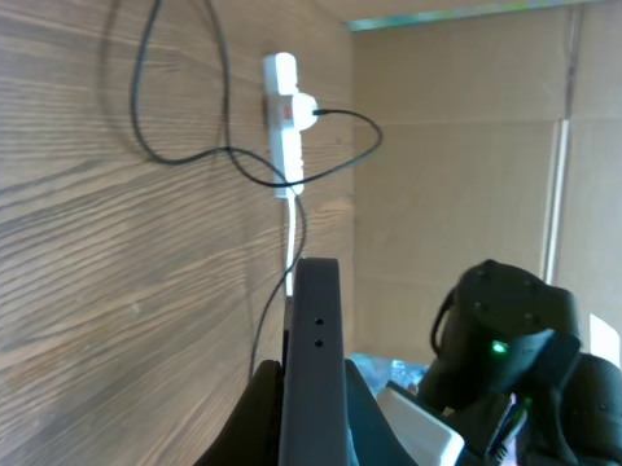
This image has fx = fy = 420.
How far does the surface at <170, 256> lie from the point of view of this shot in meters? 0.423 meters, roughly.
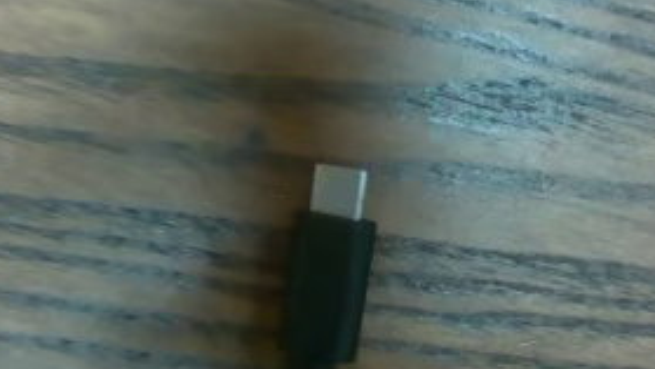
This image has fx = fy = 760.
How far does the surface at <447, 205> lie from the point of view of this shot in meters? 0.114 meters, roughly.
